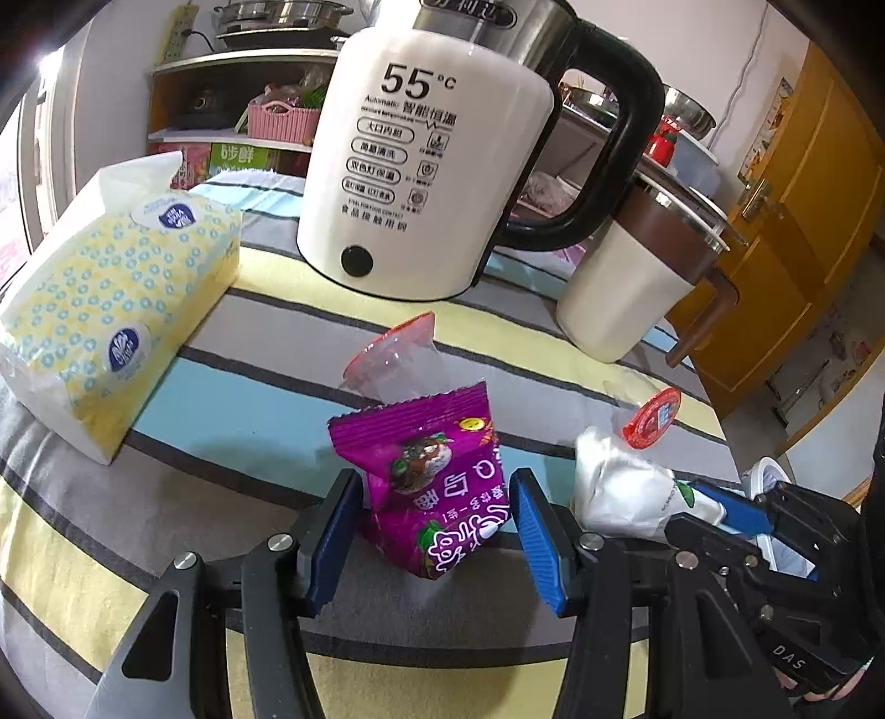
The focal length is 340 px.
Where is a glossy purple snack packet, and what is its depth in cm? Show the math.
Pixel: (428, 453)
Opposite edges: (370, 501), (502, 470)
Apparent size = sqrt((502 - 370)**2 + (501 - 470)**2) = 136 px
Real size ~ 4.3 cm
Depth = focal length * real size / apparent size = 340 * 4.3 / 136 = 10.8 cm
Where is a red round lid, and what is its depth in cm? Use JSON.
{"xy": [656, 415], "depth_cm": 18.4}
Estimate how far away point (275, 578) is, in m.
0.061
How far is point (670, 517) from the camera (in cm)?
12.2
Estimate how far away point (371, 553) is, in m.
0.112
